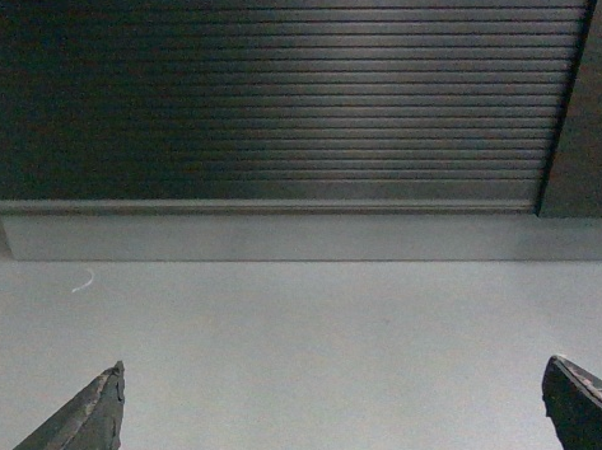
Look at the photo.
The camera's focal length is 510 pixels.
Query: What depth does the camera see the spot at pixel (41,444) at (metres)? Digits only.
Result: 0.074
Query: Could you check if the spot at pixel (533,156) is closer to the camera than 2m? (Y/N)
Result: Y.
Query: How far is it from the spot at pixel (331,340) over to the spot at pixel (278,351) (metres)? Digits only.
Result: 0.115
